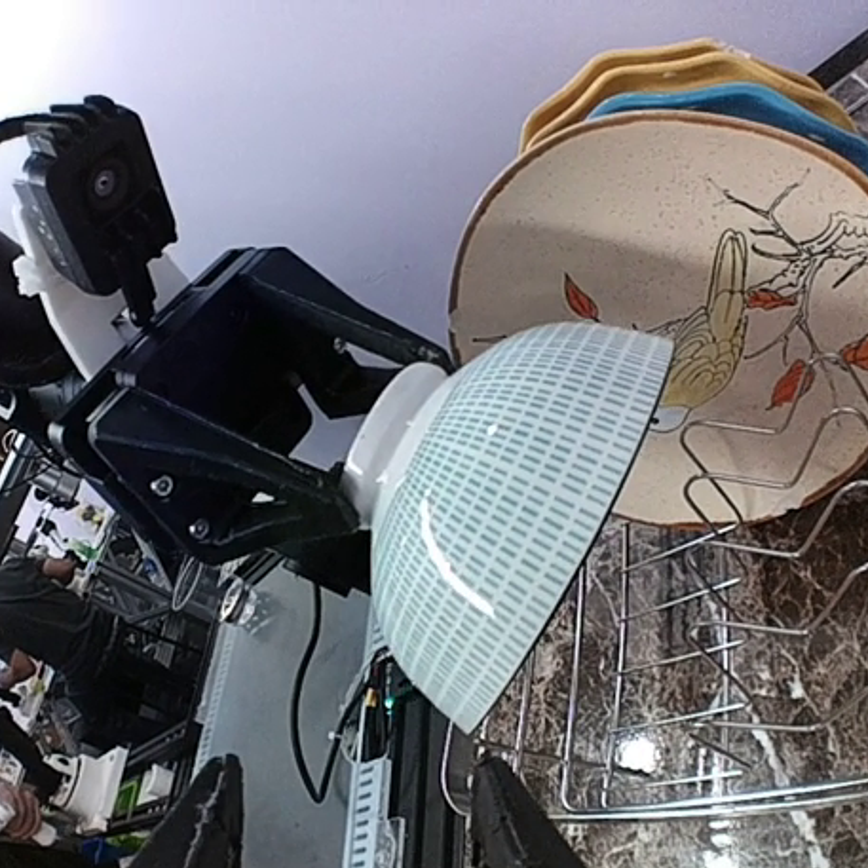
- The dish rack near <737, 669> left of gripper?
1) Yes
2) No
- 2
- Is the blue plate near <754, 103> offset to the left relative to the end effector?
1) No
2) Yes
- 1
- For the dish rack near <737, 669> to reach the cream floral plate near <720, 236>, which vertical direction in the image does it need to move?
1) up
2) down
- 1
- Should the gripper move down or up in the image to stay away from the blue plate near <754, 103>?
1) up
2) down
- 2
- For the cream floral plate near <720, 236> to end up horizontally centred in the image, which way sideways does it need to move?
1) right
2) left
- 2
